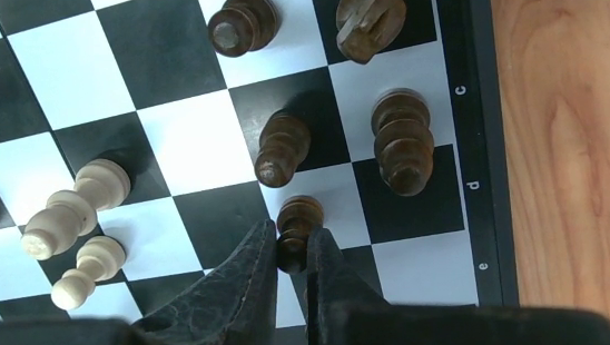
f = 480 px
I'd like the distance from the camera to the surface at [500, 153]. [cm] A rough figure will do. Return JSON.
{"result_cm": 14}
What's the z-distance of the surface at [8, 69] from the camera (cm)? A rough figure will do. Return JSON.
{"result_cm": 15}
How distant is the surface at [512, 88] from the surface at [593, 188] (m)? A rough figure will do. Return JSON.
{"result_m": 0.05}
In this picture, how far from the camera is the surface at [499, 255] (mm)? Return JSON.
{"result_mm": 159}
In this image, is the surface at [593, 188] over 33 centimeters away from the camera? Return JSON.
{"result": false}
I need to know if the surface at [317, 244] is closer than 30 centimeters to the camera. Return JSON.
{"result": true}
